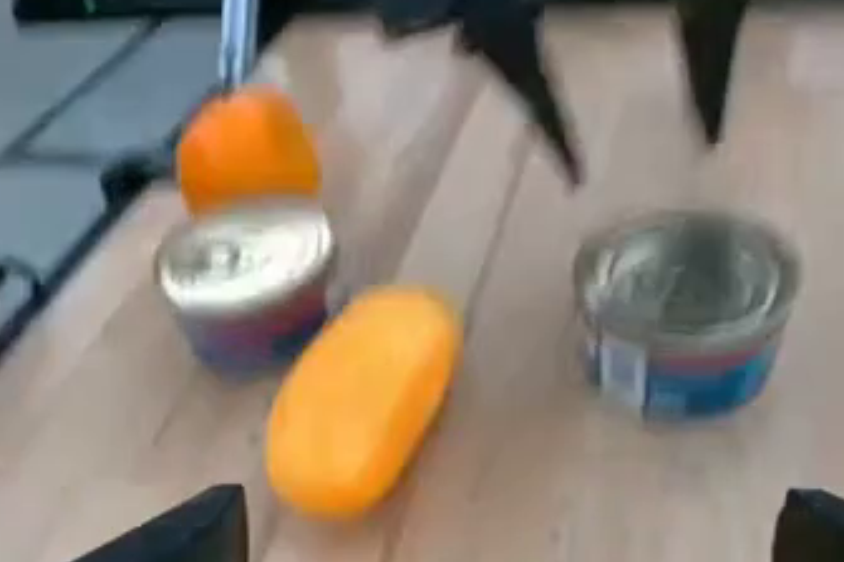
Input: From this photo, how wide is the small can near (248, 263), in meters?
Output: about 0.071 m
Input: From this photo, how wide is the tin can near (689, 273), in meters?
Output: about 0.074 m
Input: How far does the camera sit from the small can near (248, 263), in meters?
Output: about 0.368 m
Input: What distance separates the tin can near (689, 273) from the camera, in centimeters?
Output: about 31.5 cm
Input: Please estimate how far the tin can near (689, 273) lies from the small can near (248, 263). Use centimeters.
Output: about 19.0 cm
